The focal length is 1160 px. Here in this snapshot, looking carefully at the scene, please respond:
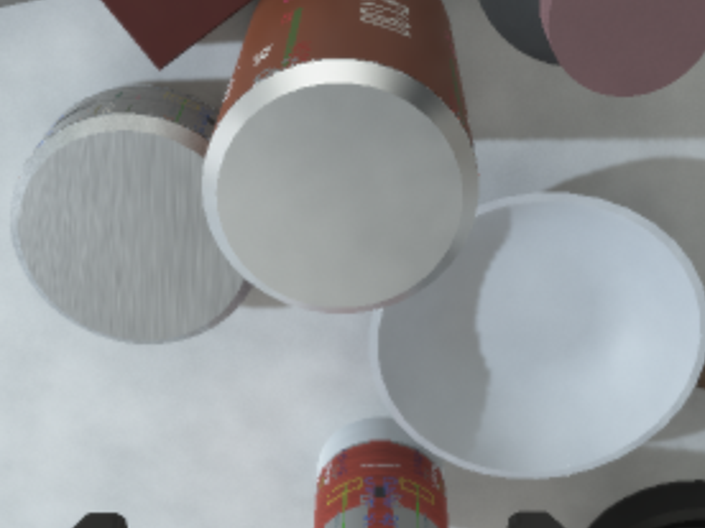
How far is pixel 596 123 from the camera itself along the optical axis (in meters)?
0.393

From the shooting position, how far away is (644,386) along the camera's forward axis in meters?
0.418

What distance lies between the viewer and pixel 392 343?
409 millimetres

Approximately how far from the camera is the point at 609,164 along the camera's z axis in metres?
0.399

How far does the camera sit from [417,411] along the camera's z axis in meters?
0.419

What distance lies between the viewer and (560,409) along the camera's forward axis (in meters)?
0.432
